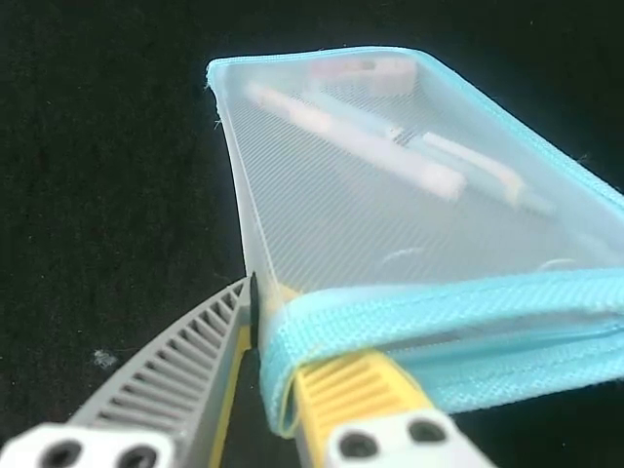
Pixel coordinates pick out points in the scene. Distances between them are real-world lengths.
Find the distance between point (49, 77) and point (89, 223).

10.5 centimetres

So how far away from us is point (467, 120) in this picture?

24.5 centimetres

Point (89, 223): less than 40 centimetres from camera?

yes

